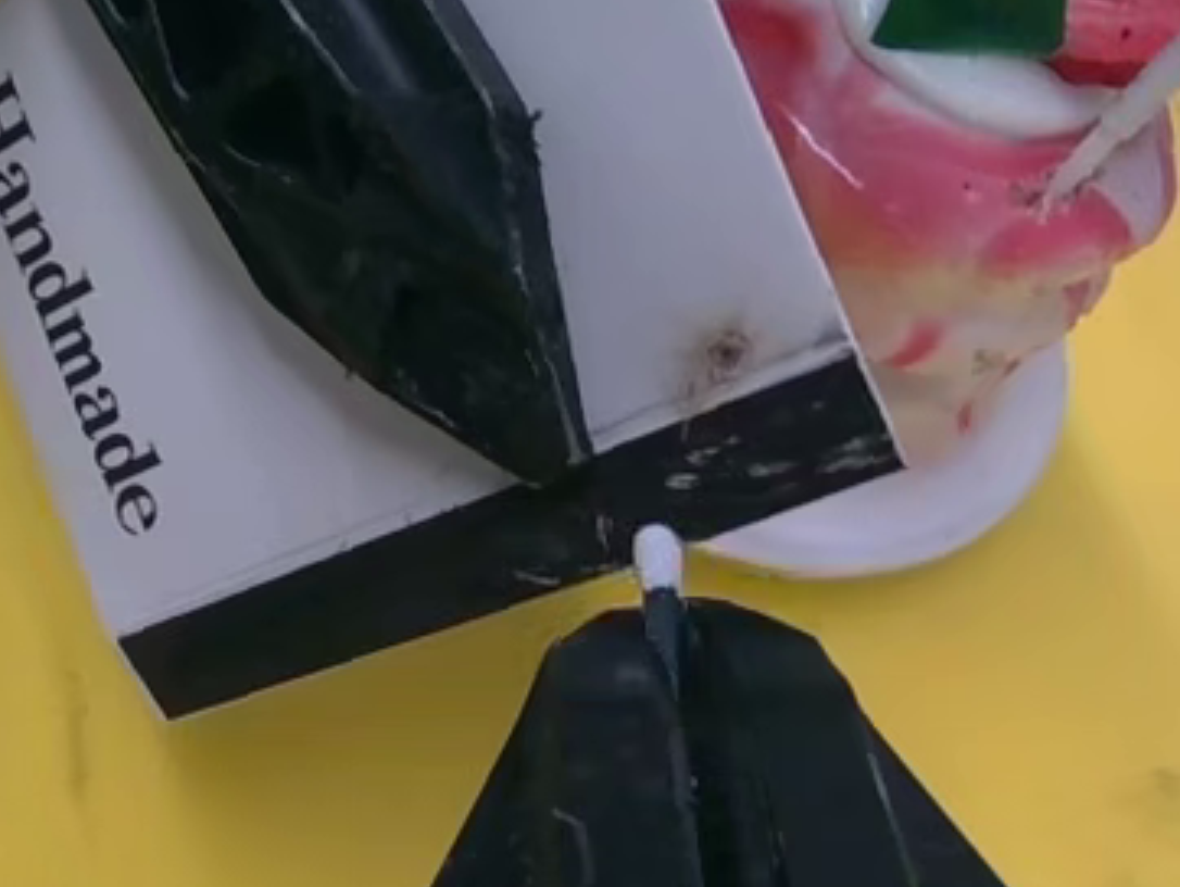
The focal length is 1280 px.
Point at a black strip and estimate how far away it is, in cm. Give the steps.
Location: (803, 438)
Edges: (489, 495), (529, 599)
Apparent size = √((529 − 489)² + (599 − 495)²) = 111 px
Real size ≈ 1.0 cm
Distance from the camera = focal length × real size ÷ apparent size = 1280 × 1.0 ÷ 111 = 11.5 cm
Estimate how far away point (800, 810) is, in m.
0.071
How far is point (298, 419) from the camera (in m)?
0.126
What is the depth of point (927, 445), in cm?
20.3
